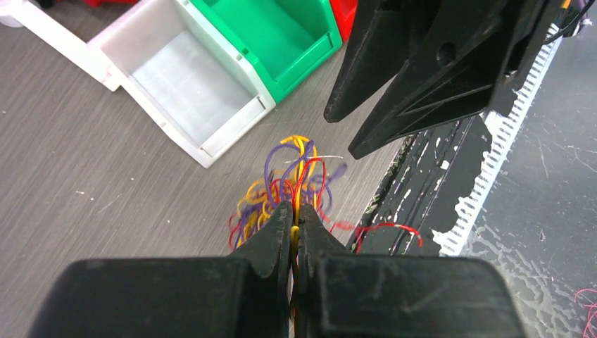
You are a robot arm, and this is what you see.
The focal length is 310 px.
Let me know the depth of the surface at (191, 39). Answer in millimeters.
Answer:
416 mm
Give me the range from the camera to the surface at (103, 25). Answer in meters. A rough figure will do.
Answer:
0.41 m
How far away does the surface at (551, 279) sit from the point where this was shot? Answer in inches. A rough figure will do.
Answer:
16 in
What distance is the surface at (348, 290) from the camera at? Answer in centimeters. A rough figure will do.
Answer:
3 cm
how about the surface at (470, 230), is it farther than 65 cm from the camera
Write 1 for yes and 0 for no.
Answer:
0
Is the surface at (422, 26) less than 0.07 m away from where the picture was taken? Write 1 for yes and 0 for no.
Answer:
0
